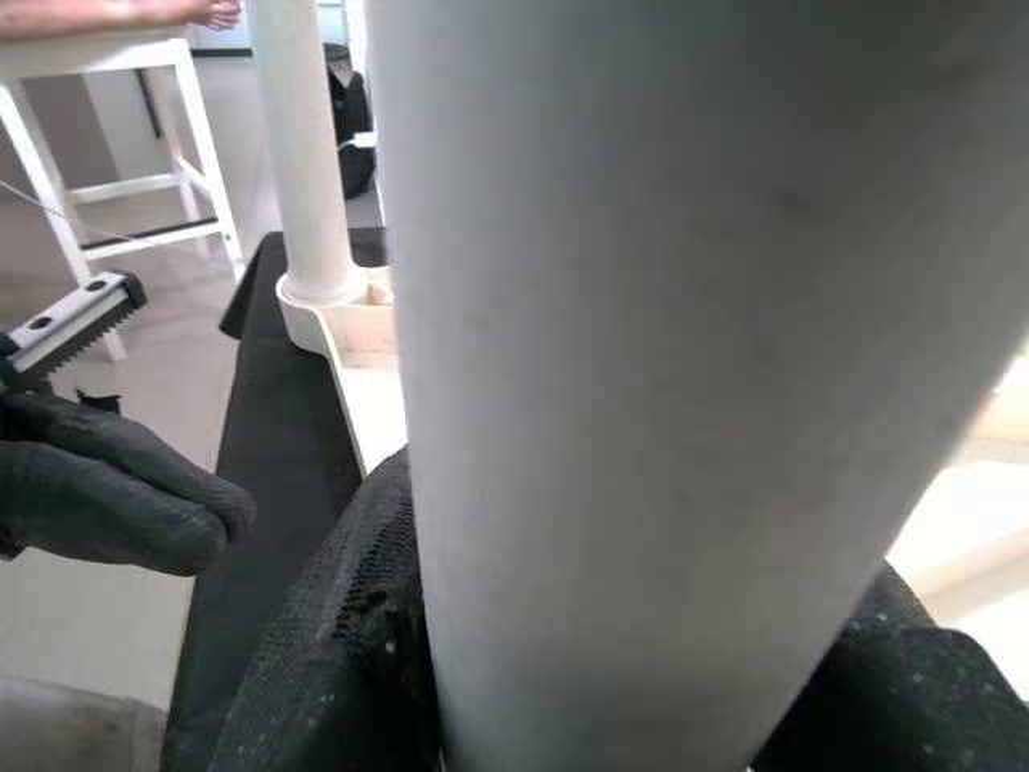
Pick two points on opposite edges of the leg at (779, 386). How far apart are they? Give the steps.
Physical size: about 4.8 cm
Endpoints: (404, 386), (992, 386)
Apparent size = 992 - 404 = 588 px
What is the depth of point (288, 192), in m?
0.409
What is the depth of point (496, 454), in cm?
5.4
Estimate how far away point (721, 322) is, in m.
0.044
